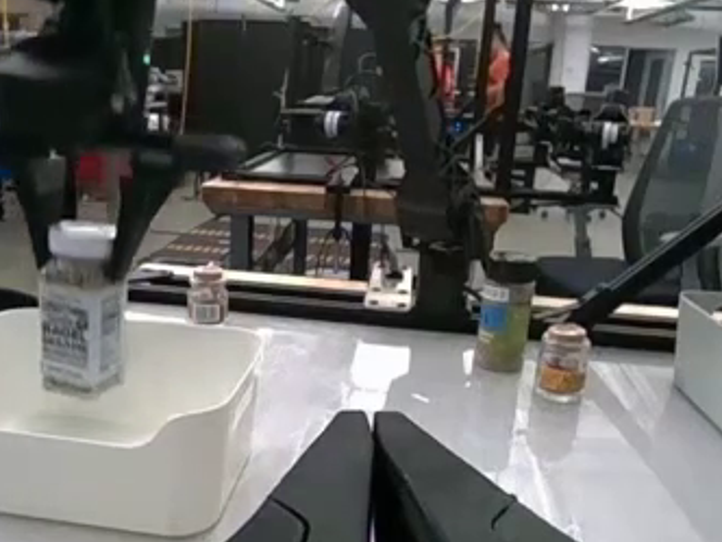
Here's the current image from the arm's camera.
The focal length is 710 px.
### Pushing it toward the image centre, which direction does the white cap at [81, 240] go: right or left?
Right.

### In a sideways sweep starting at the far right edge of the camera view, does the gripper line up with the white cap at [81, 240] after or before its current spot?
After.

